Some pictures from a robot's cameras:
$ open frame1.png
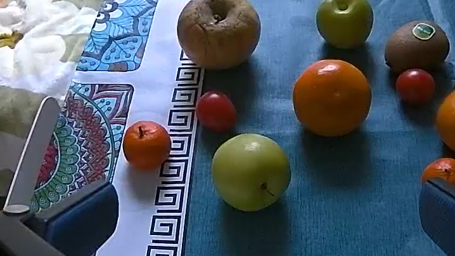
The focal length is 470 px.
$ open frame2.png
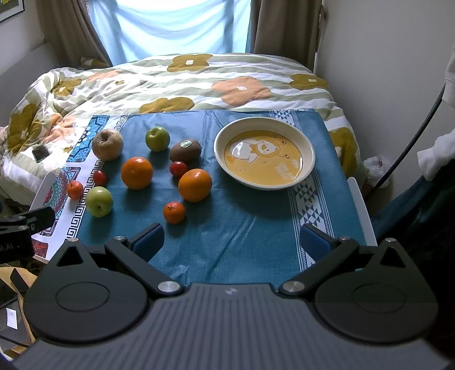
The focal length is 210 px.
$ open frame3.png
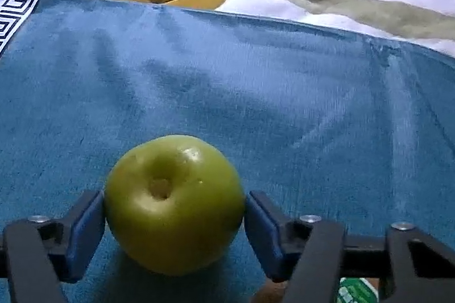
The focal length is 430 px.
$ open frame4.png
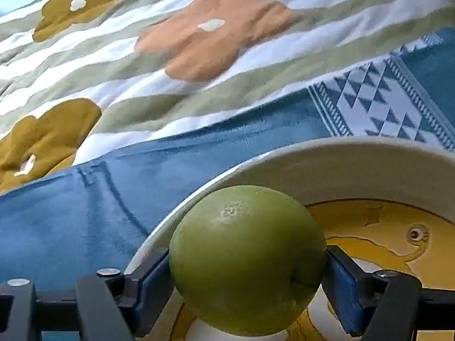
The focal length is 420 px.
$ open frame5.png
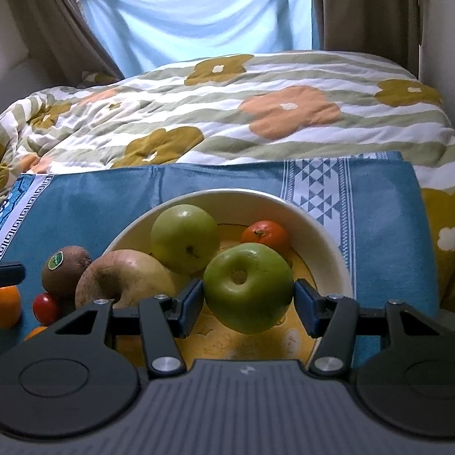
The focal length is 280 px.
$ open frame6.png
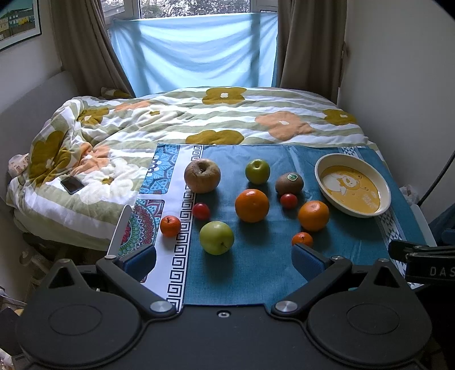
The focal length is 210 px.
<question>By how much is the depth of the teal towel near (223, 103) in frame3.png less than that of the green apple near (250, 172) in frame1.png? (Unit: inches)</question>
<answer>3.7 inches</answer>
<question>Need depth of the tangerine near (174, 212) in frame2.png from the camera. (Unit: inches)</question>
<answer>12.8 inches</answer>
